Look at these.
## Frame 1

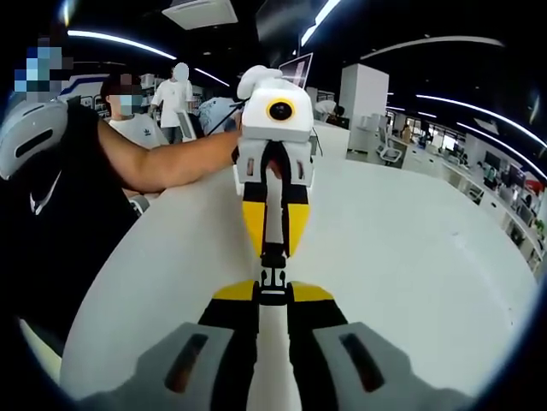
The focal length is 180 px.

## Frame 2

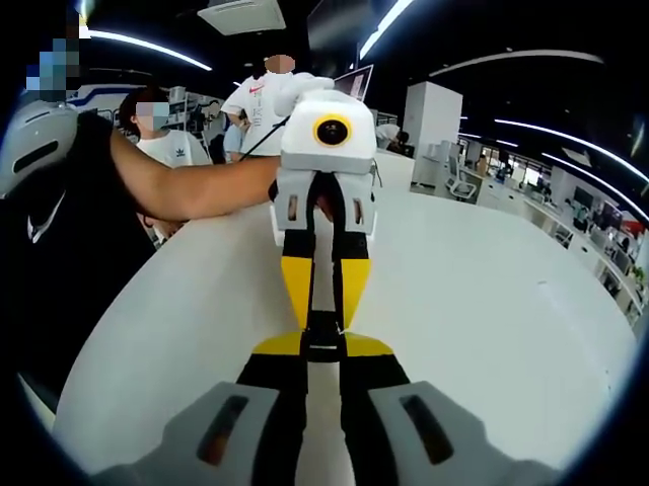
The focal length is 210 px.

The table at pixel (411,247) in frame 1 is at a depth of 209 mm.
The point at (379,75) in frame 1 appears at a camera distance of 3213 mm.
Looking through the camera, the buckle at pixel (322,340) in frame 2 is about 118 mm away.
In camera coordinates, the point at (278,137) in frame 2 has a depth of 1107 mm.
